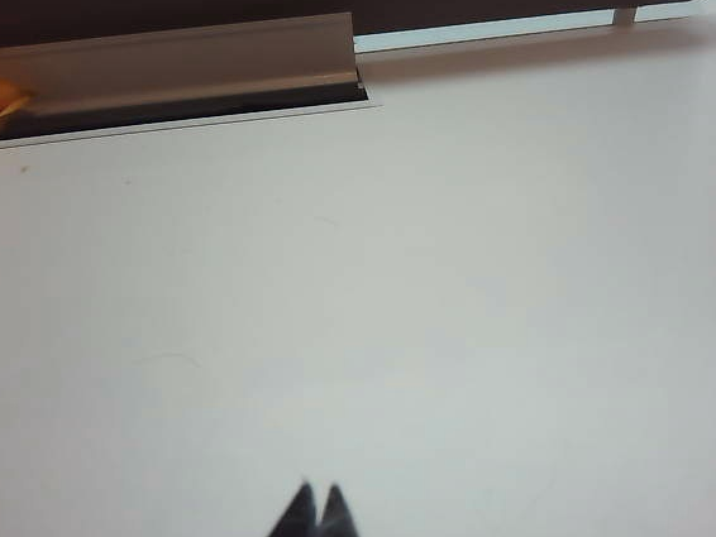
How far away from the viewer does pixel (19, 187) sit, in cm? I'd estimate 45.2 cm.
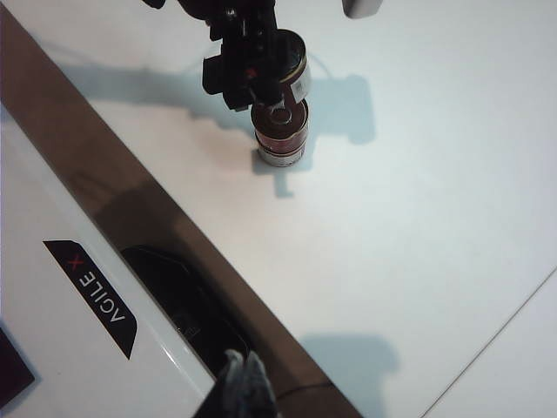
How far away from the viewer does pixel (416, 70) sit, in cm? I'd estimate 46.2 cm.
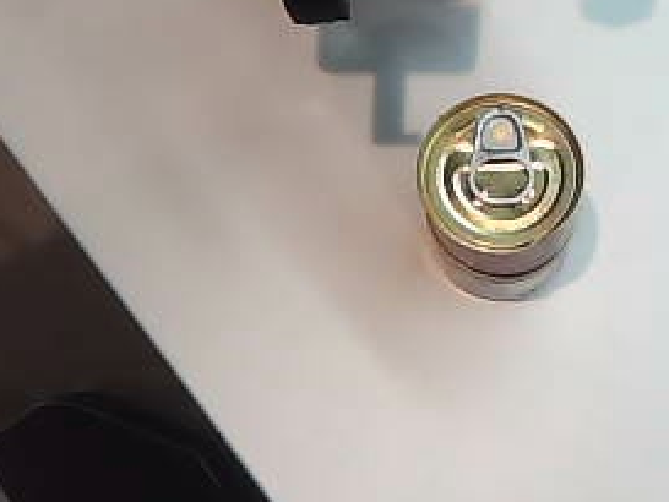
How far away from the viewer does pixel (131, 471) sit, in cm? I'd estimate 105.9 cm.
